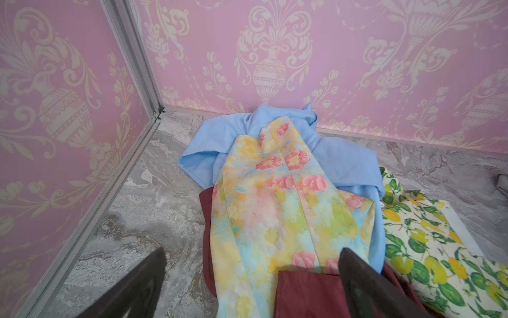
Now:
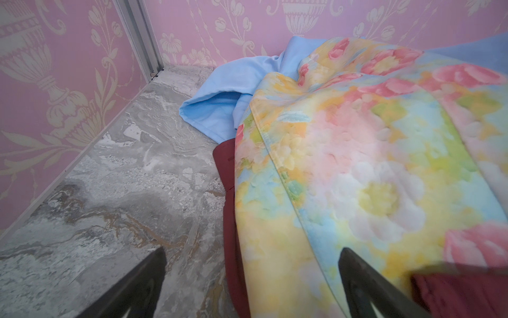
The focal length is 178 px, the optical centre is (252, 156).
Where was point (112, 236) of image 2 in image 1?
[142, 248]
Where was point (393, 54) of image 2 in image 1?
[298, 154]
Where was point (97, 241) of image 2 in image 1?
[134, 250]
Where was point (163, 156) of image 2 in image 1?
[168, 196]
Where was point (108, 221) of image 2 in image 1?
[139, 239]
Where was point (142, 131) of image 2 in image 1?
[153, 175]
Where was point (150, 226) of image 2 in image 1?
[162, 242]
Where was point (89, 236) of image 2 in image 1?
[129, 248]
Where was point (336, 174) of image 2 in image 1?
[254, 226]
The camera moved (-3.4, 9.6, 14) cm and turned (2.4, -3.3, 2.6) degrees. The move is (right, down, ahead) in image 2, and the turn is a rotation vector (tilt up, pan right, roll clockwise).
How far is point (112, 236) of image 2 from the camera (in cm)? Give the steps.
Match in image 1: (142, 248)
Lens distortion: small, but non-square pixels can throw off triangulation
Depth by eye ≈ 15.8 cm
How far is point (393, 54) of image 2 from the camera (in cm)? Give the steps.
Match in image 1: (298, 154)
Lens distortion: small, but non-square pixels can throw off triangulation
Depth by eye ≈ 16.8 cm
